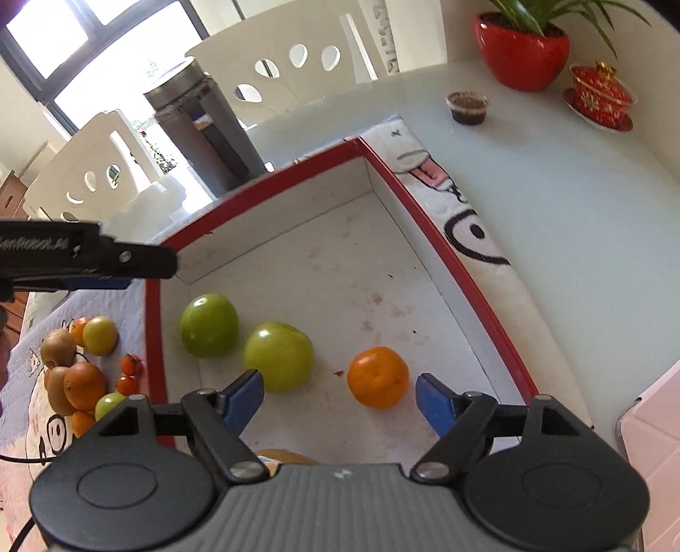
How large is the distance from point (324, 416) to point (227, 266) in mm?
175

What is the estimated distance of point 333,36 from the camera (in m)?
0.45

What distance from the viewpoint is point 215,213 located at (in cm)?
25.1

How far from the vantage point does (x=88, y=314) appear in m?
0.34

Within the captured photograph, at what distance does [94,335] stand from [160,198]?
271 mm

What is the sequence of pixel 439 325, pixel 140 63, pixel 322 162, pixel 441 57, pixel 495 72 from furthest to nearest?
pixel 140 63 > pixel 441 57 > pixel 495 72 > pixel 322 162 > pixel 439 325

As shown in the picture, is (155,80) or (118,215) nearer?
(155,80)

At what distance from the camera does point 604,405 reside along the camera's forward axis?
0.570 feet

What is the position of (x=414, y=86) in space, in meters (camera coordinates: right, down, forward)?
(0.115, -0.337, 0.406)

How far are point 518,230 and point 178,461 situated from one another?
0.30 metres

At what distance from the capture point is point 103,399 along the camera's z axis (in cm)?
23.3

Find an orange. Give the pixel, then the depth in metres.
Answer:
(377, 375), 0.188 metres

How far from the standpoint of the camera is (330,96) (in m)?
0.45

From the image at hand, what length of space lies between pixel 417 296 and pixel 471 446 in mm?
177

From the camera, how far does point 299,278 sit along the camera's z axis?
0.886 ft

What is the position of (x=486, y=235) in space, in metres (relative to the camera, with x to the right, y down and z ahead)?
(0.118, -0.054, 0.235)

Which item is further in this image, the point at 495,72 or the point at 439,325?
the point at 495,72

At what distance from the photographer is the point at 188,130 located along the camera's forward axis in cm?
26.7
